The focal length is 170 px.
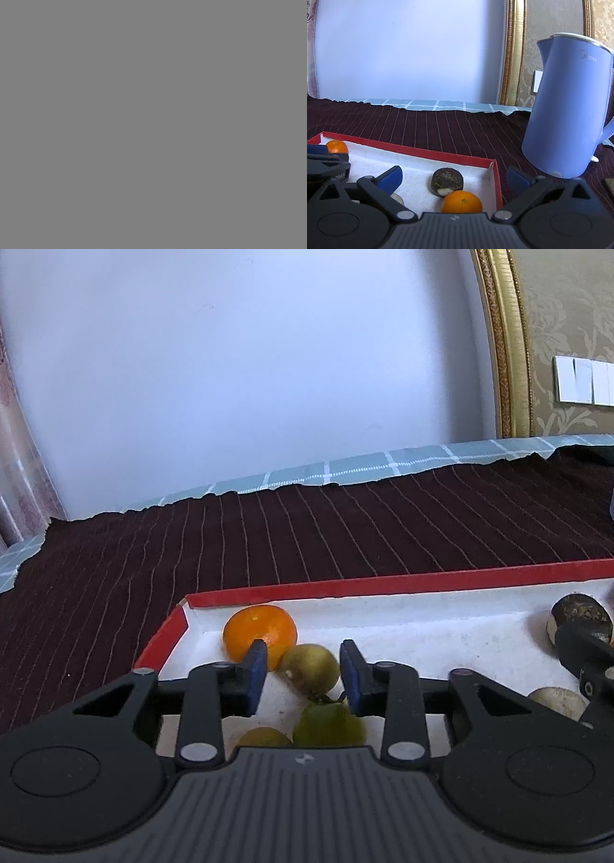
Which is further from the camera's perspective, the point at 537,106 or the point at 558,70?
the point at 537,106

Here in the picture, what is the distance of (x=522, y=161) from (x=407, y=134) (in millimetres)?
232

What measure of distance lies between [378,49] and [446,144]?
71.5cm

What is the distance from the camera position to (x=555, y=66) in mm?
217

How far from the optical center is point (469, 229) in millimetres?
49

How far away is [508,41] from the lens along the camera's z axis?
0.56 meters

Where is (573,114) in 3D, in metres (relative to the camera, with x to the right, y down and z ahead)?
(0.168, -0.015, 0.207)

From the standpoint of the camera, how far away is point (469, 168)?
8.55 inches

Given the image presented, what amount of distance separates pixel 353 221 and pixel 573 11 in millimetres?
846

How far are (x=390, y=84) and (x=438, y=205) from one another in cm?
76.8

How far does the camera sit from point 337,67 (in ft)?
2.55

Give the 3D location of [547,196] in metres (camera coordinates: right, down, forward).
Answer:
(0.046, 0.037, 0.073)

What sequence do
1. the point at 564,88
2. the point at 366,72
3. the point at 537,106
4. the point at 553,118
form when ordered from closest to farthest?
the point at 564,88, the point at 553,118, the point at 537,106, the point at 366,72

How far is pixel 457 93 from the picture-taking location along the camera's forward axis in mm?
780

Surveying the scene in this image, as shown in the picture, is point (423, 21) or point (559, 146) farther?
point (423, 21)

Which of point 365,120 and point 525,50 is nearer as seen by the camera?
point 365,120

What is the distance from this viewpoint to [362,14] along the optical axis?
0.65 m

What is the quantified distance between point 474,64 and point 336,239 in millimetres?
756

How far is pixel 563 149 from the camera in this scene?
0.22 meters

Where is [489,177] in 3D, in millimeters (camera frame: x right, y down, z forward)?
(38, 71, 213)

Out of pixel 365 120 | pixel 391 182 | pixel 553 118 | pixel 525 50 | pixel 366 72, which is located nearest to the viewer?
pixel 391 182

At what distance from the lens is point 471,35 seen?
0.66m

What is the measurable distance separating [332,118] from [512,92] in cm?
63.5
